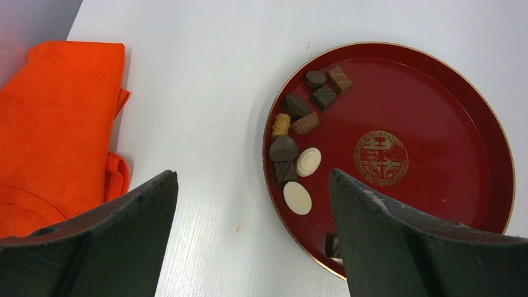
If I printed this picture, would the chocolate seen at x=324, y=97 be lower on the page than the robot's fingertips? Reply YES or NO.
NO.
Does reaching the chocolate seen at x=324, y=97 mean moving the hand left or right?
Horizontally, the chocolate seen at x=324, y=97 is offset from the gripper to the right.
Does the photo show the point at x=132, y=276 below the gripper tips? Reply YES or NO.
YES.
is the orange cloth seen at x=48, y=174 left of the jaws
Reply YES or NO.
YES
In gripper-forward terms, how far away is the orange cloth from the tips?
The forward offset of the orange cloth from the gripper's fingertips along the approach axis is 0.093 m.
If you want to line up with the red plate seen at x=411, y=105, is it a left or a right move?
To center on the red plate, the arm must translate right.
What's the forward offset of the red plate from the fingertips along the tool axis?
The along-axis distance from the fingertips to the red plate works out to 0.193 m.
